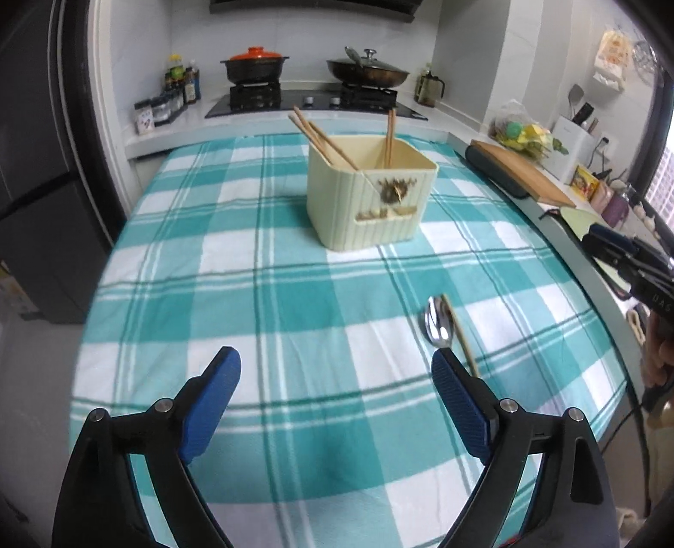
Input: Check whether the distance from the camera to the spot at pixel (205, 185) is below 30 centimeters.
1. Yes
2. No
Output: 2
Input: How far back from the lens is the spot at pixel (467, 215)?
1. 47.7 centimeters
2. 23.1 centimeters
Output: 1
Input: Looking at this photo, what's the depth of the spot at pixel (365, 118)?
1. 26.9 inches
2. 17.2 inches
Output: 1
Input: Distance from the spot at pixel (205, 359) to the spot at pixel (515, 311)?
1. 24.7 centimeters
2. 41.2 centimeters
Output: 2
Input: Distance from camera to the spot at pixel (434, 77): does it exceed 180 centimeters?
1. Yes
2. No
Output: 2
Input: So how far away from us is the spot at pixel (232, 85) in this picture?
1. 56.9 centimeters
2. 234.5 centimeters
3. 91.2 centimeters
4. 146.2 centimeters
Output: 3
